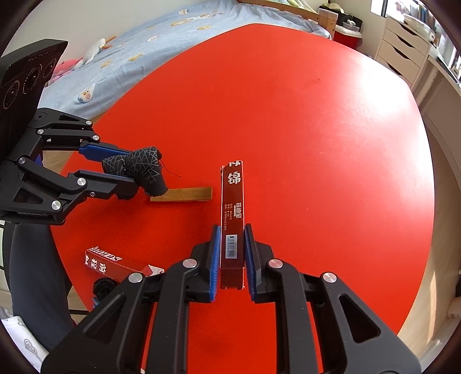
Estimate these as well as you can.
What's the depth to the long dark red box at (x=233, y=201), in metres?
0.125 metres

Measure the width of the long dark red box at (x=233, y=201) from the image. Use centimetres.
1.6 centimetres

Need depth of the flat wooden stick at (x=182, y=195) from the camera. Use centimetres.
15.4 centimetres

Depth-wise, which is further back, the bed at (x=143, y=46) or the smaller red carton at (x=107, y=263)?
the bed

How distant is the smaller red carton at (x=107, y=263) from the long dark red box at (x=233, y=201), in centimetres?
12.9 centimetres

